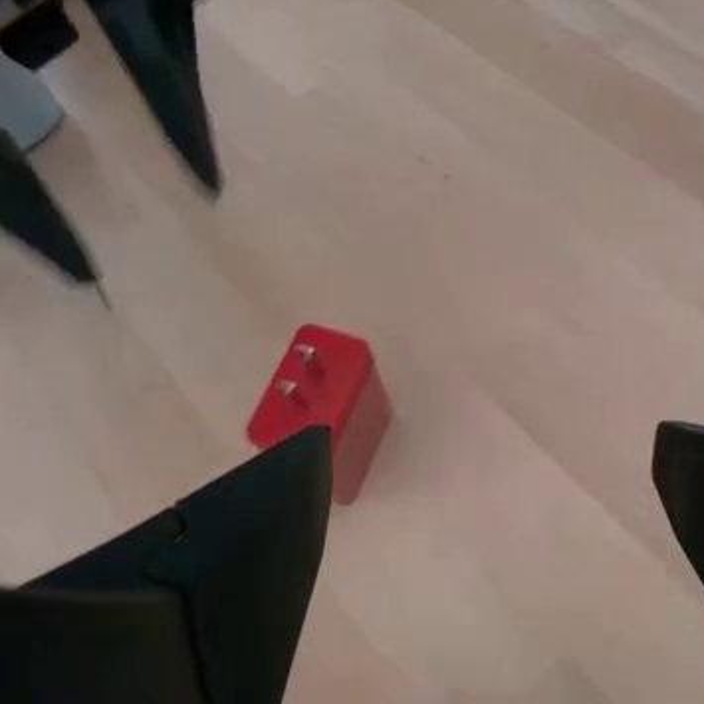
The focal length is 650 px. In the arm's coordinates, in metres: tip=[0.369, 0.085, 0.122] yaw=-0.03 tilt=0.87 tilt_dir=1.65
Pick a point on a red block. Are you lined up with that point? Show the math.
Red block: pixel (322, 389)
Going straight down, the gripper lands at: (521, 582)
Error right in the picture ≈ -0.062 m
Error up in the picture ≈ 0.053 m
Picture right, in the arm's axes = (cos(yaw), sin(yaw)) = (cos(-0.03), sin(-0.03)) = (1.000, -0.030)
Picture up, in the arm's axes = (-sin(yaw), cos(yaw)) = (0.030, 1.000)
Move = error right * picture right + error up * picture up = -0.062 * (1.000, -0.030) + 0.053 * (0.030, 1.000) = (-0.060, 0.055) m
Goal = tip + move = (0.369, 0.085) + (-0.060, 0.055) = (0.309, 0.140) m
Distance to move = sqrt((-0.060)^2 + 0.055^2) = 0.081 m
Lined up (within 0.02 m)? 0.081 >= 0.02, so no
